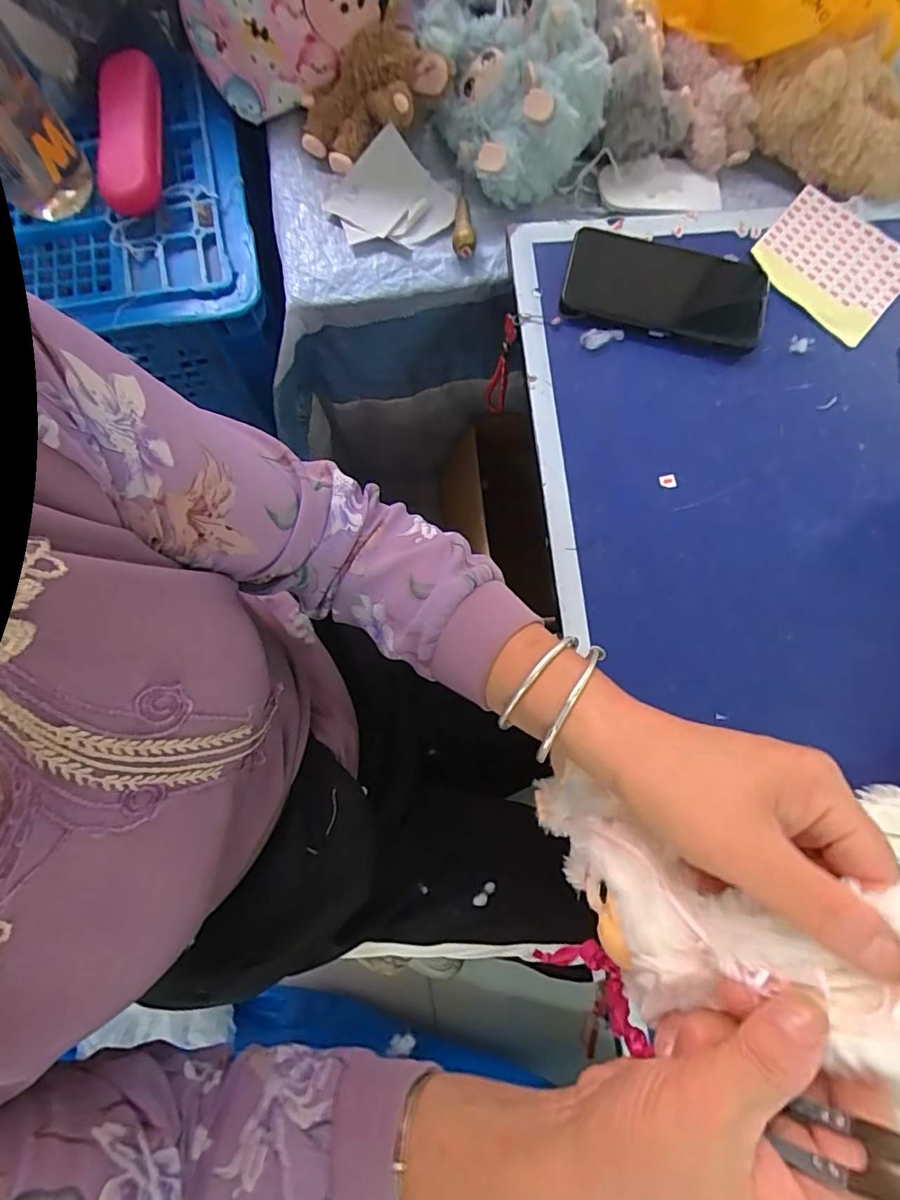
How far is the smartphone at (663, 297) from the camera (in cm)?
44.8
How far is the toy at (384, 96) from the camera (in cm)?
46.9
